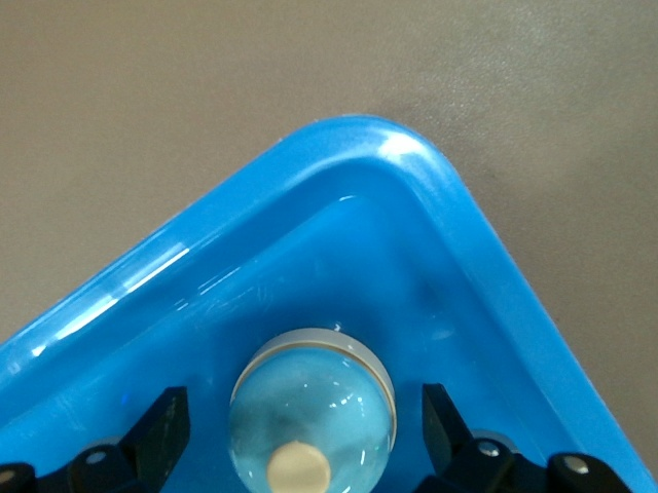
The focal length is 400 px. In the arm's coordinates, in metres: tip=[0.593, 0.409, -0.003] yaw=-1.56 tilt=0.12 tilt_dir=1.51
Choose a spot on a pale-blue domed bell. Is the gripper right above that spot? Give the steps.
Pale-blue domed bell: pixel (320, 437)
Going straight down, the gripper lands at: (305, 392)
Gap right in the picture ≈ 0.012 m
Gap up in the picture ≈ 0.005 m (measured parallel to the ground, though from here the point appears below the landing spot)
Picture right, in the arm's axes = (cos(yaw), sin(yaw)) = (cos(-1.56), sin(-1.56)) = (0.011, -1.000)
Picture up, in the arm's axes = (-sin(yaw), cos(yaw)) = (1.000, 0.011)
Move = gap right · picture right + gap up · picture up = 0.012 · (0.011, -1.000) + 0.005 · (1.000, 0.011) = (0.005, -0.012) m
New position = tip + move = (0.593, 0.409) + (0.005, -0.012) = (0.598, 0.397) m
Distance to move = √(0.005² + (-0.012)²) = 0.013 m
Lined up (within 0.02 m)? 0.013 < 0.02, so yes
